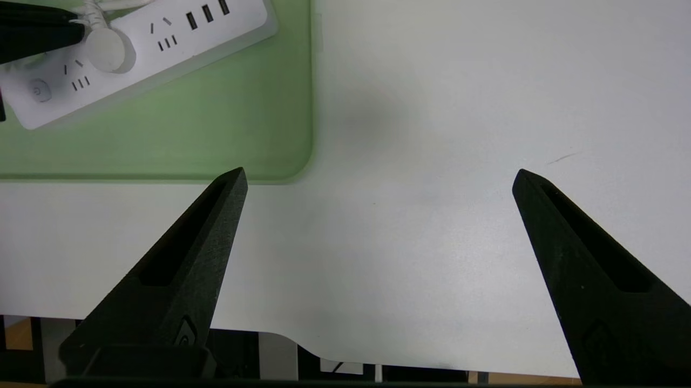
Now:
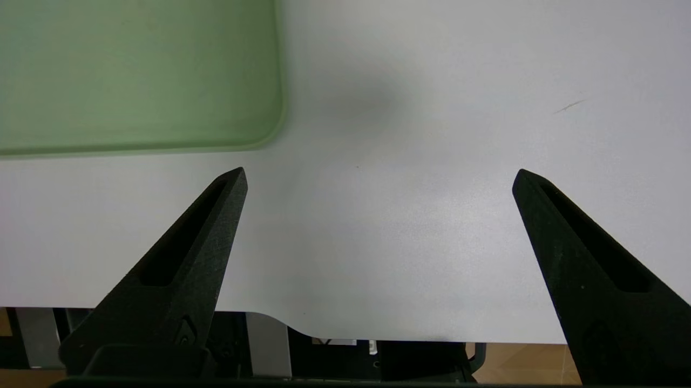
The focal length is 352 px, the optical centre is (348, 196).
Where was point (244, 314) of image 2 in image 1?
[257, 337]
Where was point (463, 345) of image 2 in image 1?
[466, 374]
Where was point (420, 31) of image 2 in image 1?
[432, 89]
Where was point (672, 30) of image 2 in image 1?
[645, 97]
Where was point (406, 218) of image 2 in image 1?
[416, 249]
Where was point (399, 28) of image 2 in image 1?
[414, 85]
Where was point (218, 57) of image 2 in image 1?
[258, 103]
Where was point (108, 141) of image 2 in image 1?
[155, 169]
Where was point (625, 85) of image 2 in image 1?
[608, 140]
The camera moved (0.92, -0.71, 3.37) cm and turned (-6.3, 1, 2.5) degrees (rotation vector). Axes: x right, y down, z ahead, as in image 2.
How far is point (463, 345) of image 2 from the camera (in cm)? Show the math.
Match in image 1: (466, 374)
Lens distortion: small
Without the rotation = (466, 374) rotated by (6.3, -1, -2.5) degrees = (460, 322)
Parallax in y = 322 − 345 = -23 px
Pixels from centre = 322 − 196 = 126 px
Depth = (focal length × move down − pixels from centre × move ahead) ÷ parallax = (352 × (-0.71) − 126 × 3.37) ÷ (-23) = (-249.92 − 424.62) ÷ (-23) = -674.54 ÷ (-23) = 29.3 cm
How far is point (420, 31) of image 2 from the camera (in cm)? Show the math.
Match in image 1: (432, 89)
Lens distortion: small
Without the rotation = (432, 89) rotated by (6.3, -1, -2.5) degrees = (423, 42)
Parallax in y = 42 − 31 = 11 px
Pixels from centre = 42 − 196 = -154 px
Depth = (focal length × move down − pixels from centre × move ahead) ÷ parallax = (352 × (-0.71) − (-154) × 3.37) ÷ 11 = (-249.92 − (-518.98)) ÷ 11 = 269.06 ÷ 11 = 24.5 cm
